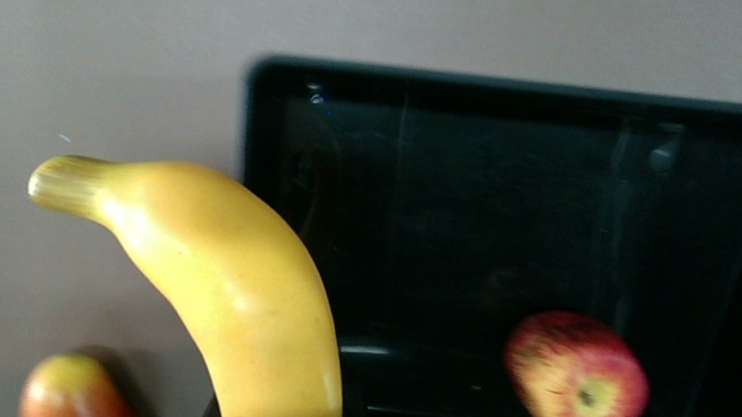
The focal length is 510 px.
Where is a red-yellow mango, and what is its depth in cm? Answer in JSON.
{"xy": [74, 411], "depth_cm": 32.1}
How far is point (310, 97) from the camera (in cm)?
30.3
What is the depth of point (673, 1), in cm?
28.6
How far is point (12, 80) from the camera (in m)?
0.305
